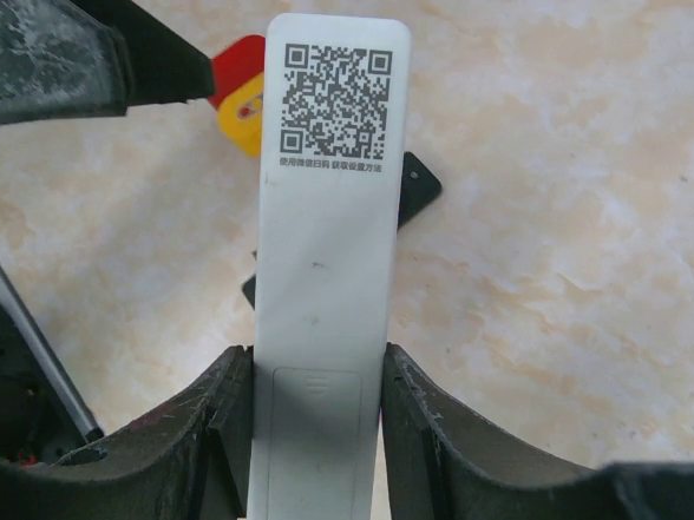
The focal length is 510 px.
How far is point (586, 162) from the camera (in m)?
0.323
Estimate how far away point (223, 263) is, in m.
0.378
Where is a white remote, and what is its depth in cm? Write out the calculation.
Position in the image: (335, 58)
Edges: (258, 286), (389, 295)
Size in the image = √((389 − 258)² + (295 − 286)²) = 131 px
True size ≈ 3.3 cm
Distance = focal length × true size / size in the image = 510 × 3.3 / 131 = 12.8 cm
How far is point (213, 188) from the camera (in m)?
0.395
